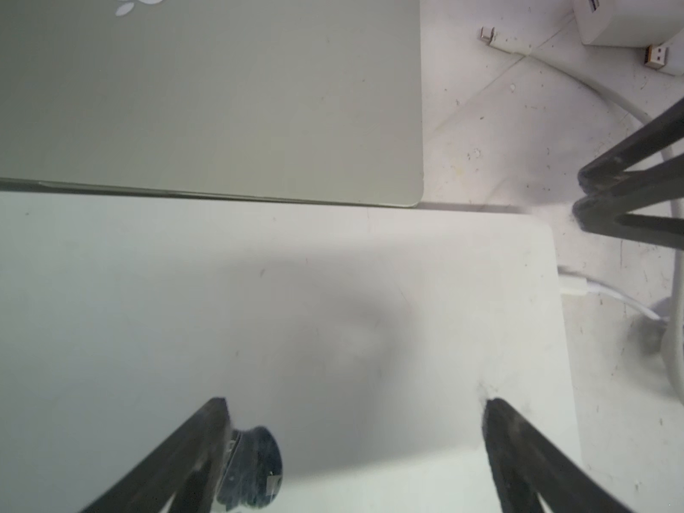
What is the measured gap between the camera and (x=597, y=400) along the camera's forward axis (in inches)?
5.89

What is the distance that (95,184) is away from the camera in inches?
5.54

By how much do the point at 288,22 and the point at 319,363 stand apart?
178 mm

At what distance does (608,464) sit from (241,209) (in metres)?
0.228

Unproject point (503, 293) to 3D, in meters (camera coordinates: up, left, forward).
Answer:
(-0.018, -0.085, 0.146)

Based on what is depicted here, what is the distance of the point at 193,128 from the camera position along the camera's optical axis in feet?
0.492

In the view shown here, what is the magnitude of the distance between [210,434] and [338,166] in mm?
119

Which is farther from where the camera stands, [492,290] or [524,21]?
[524,21]

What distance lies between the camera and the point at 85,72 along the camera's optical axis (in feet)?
0.499

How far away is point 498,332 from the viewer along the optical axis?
14.2cm

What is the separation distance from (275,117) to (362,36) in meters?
0.073

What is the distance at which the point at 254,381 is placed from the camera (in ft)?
0.432

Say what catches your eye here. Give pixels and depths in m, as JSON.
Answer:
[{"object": "laptop charger", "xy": [623, 25], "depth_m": 0.181}]

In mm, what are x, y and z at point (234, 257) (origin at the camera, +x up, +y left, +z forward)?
(0, 50, 140)

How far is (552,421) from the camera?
0.136m

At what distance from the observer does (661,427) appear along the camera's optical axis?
0.491 ft

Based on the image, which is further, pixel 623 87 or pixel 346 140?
pixel 623 87

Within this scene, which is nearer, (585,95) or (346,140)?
(346,140)
